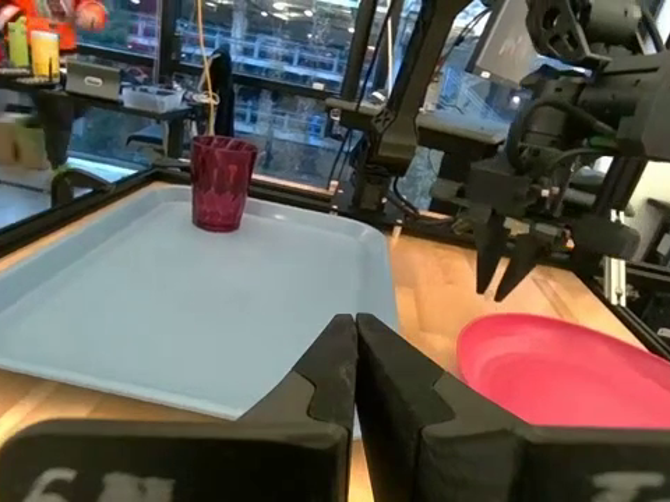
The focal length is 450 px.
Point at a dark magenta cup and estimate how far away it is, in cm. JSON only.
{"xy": [224, 155], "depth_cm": 58.6}
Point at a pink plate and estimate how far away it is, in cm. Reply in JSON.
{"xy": [567, 377], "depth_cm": 45.0}
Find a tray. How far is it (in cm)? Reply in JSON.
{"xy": [164, 313], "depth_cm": 42.6}
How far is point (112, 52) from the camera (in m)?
3.252
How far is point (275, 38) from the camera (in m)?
3.234
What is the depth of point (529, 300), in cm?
62.4
